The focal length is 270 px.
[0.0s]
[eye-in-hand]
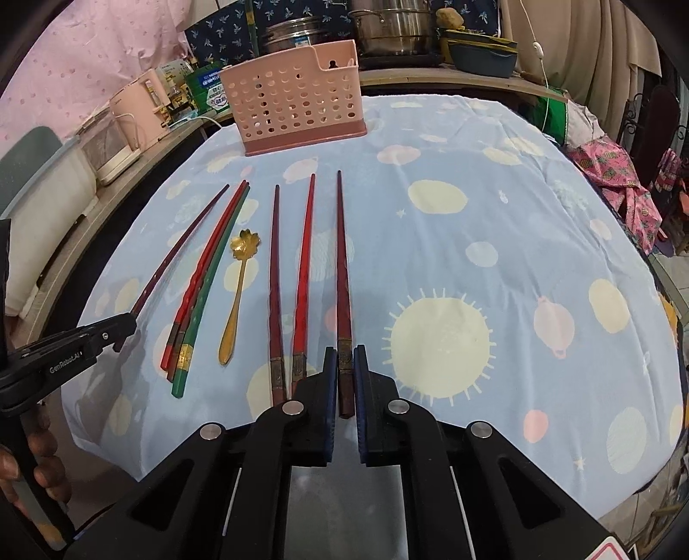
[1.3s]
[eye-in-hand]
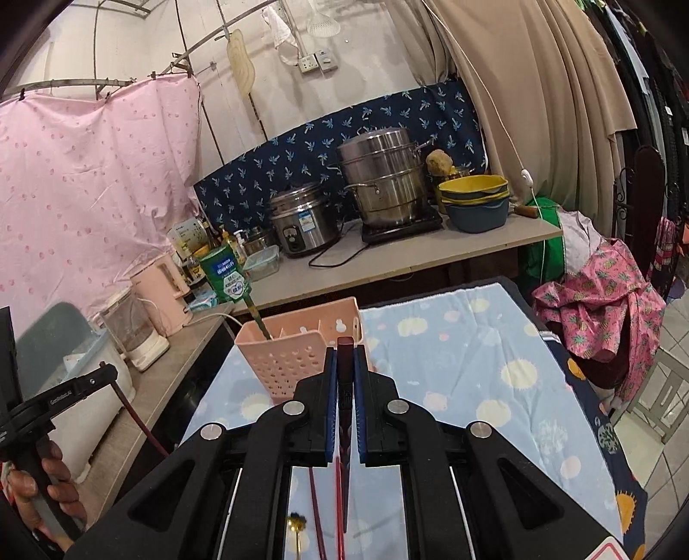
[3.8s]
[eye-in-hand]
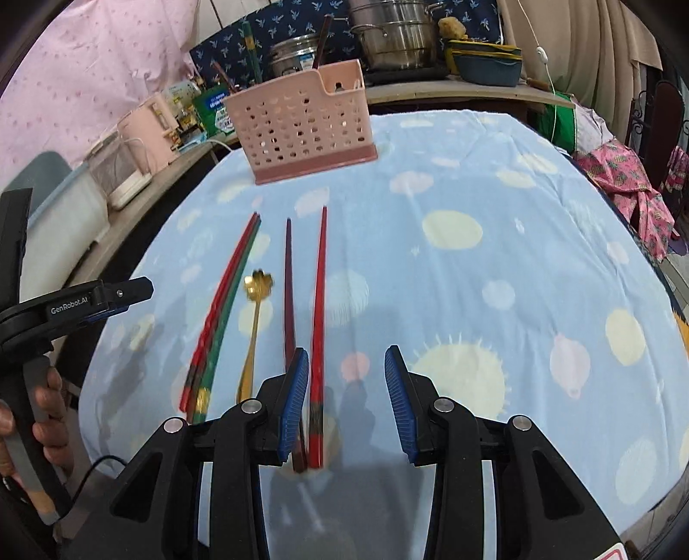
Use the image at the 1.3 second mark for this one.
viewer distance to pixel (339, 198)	121.8 centimetres
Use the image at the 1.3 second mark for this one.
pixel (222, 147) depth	119.1 centimetres
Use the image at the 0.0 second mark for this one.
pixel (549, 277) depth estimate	15.2 centimetres
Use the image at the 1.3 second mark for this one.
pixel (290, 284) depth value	84.8 centimetres
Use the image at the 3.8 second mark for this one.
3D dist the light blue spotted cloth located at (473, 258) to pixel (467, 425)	15.3 centimetres
